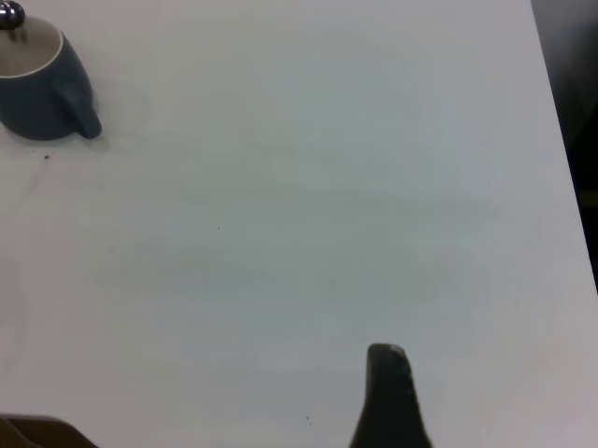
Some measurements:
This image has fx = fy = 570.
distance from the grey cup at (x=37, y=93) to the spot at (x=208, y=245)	19.8 cm
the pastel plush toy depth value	Pastel plush toy not visible
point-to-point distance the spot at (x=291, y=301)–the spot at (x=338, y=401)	9.2 cm
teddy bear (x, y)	Teddy bear not found
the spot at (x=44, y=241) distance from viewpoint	51.4 cm
